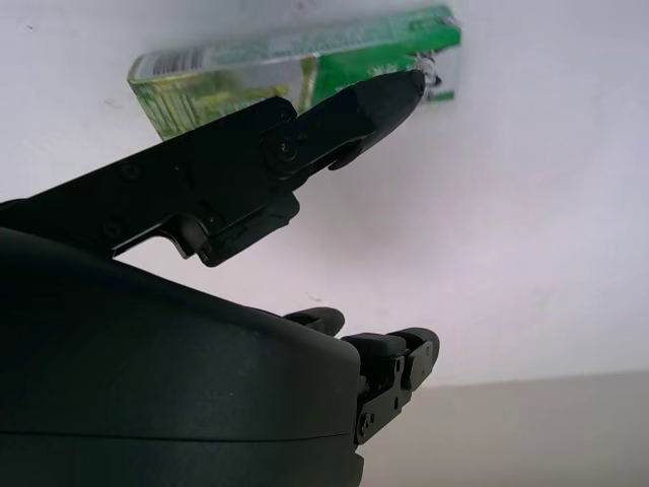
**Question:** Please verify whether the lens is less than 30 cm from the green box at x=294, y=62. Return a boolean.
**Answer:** true

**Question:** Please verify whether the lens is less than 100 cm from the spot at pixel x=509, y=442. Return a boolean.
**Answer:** true

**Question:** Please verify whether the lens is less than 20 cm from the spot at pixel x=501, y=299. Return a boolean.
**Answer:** false

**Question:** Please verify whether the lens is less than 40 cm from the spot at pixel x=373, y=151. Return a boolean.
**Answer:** true

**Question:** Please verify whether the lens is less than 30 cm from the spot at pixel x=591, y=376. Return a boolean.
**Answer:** false

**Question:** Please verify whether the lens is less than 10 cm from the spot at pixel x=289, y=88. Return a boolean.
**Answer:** false

